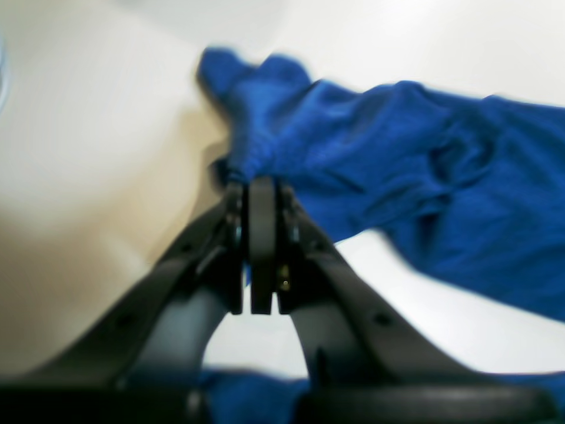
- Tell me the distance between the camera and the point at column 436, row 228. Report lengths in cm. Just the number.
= 22
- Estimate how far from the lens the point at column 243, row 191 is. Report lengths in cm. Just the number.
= 12
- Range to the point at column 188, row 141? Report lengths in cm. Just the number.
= 23
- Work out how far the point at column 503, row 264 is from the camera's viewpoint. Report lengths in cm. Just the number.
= 21
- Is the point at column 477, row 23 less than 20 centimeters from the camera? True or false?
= False.
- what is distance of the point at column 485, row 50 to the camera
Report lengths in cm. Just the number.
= 27
